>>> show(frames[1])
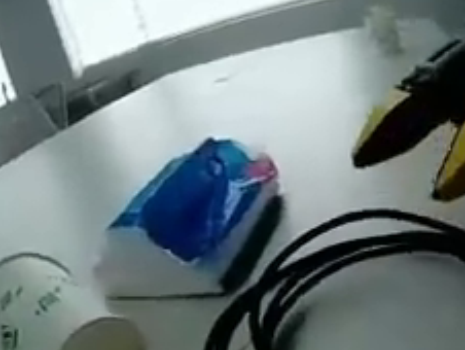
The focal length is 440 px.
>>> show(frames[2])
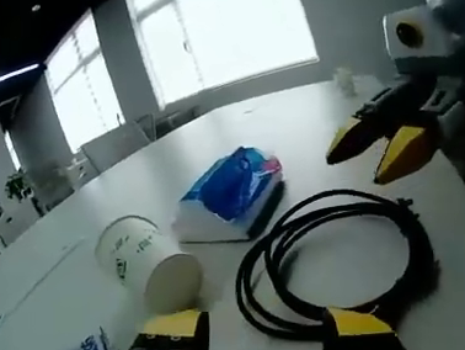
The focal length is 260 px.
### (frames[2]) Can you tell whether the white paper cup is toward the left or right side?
left

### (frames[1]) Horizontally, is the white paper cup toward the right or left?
left

